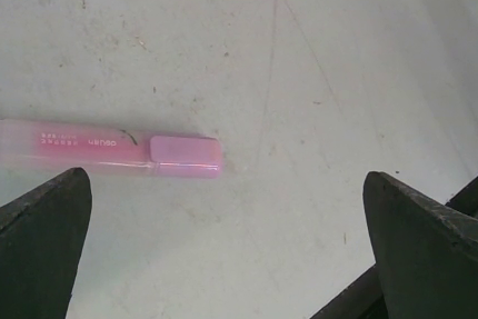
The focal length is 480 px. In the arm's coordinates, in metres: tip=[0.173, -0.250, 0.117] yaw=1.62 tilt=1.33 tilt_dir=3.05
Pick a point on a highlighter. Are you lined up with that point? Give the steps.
Highlighter: at (106, 151)
Going straight down, the gripper lands at: (112, 241)
Offset right in the picture ≈ -0.012 m
Offset up in the picture ≈ 0.041 m
Picture right, in the arm's axes = (cos(yaw), sin(yaw)) = (cos(1.62), sin(1.62)) = (-0.049, 0.999)
Picture up, in the arm's axes = (-sin(yaw), cos(yaw)) = (-0.999, -0.049)
Move = offset right * picture right + offset up * picture up = -0.012 * (-0.049, 0.999) + 0.041 * (-0.999, -0.049) = (-0.040, -0.014) m
Target = tip + move = (0.173, -0.250) + (-0.040, -0.014) = (0.133, -0.264) m
Length of the move = sqrt((-0.040)^2 + (-0.014)^2) = 0.042 m
Lined up (within 0.02 m)? 0.042 >= 0.02, so no
